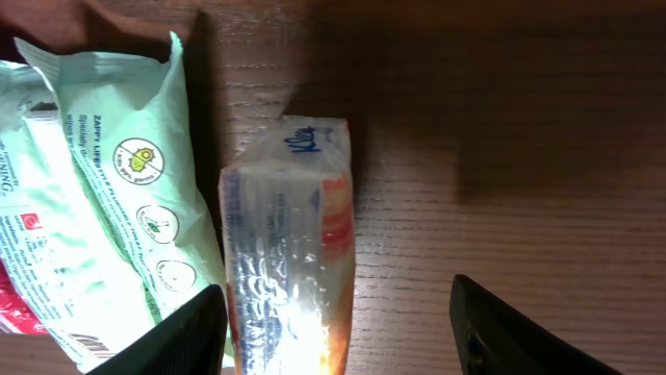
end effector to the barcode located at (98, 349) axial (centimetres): 1.6
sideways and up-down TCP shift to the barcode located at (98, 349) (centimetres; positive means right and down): [-8.7, 3.7]
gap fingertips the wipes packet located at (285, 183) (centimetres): 4.9
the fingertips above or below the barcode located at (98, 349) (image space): above
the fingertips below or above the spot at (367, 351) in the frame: above
